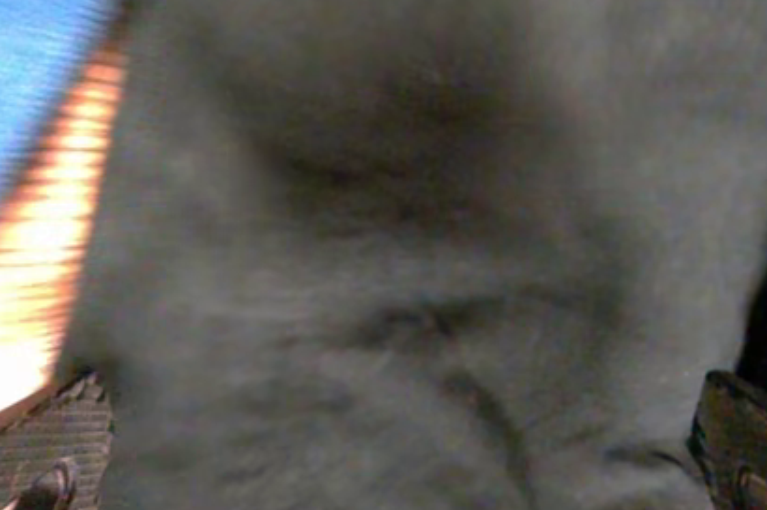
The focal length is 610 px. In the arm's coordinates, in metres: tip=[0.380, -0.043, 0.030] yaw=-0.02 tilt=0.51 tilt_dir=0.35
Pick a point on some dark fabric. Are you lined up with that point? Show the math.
Dark fabric: at (354, 232)
Where the gripper would land: (302, 281)
Error right in the image ≈ 0.014 m
Error up in the image ≈ 0.008 m
Image right, in the arm's axes = (cos(yaw), sin(yaw)) = (cos(-0.02), sin(-0.02)) = (1.000, -0.020)
Image up, in the arm's axes = (-sin(yaw), cos(yaw)) = (0.020, 1.000)
Move = error right × image right + error up × image up = 0.014 × (1.000, -0.020) + 0.008 × (0.020, 1.000) = (0.014, 0.008) m
Goal = tip + move = (0.380, -0.043) + (0.014, 0.008) = (0.394, -0.035) m
Length of the move = √(0.014² + 0.008²) = 0.016 m
Lined up (within 0.02 m)? 0.016 < 0.02, so yes
